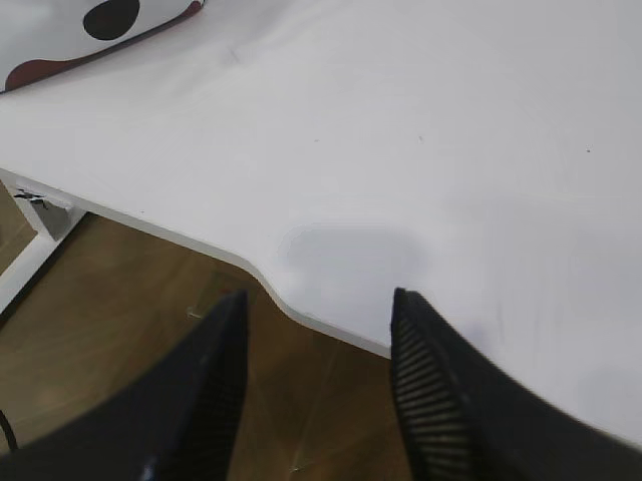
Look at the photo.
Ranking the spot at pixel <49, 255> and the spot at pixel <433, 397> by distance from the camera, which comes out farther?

For the spot at pixel <49, 255> versus the spot at pixel <433, 397>, the deeper object is the spot at pixel <49, 255>.

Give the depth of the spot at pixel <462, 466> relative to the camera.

Relative to the camera, the spot at pixel <462, 466> sits at a depth of 2.8 inches.

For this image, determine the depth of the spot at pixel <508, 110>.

From the viewpoint of this photo, the spot at pixel <508, 110> is 18.6 inches away.

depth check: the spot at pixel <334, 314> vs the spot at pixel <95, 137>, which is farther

Of the spot at pixel <334, 314> and the spot at pixel <95, 137>, the one sitting further away is the spot at pixel <95, 137>.

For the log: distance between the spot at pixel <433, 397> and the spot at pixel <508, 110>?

Between the spot at pixel <433, 397> and the spot at pixel <508, 110>, the distance is 17.3 inches.

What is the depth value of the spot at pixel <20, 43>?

From the lens, the spot at pixel <20, 43> is about 15.7 inches away.

